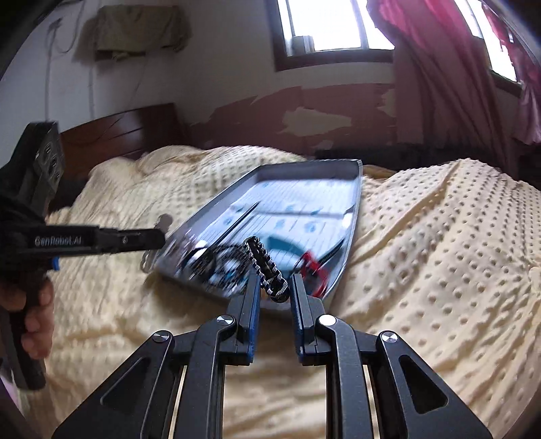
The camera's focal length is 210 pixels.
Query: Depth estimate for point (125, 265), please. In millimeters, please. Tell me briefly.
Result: Point (125, 265) lies at roughly 271 mm from the camera.
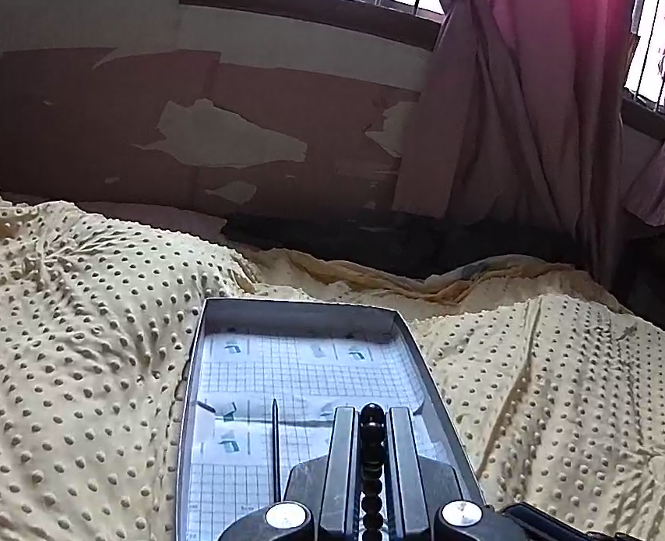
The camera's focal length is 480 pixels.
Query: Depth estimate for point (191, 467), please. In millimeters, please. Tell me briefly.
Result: Point (191, 467) lies at roughly 386 mm from the camera.
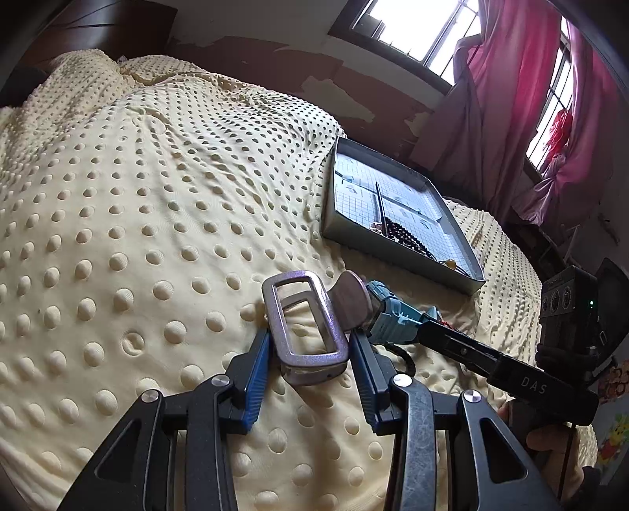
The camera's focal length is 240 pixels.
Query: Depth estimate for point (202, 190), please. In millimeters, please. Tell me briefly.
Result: Point (202, 190) lies at roughly 169 mm from the camera.
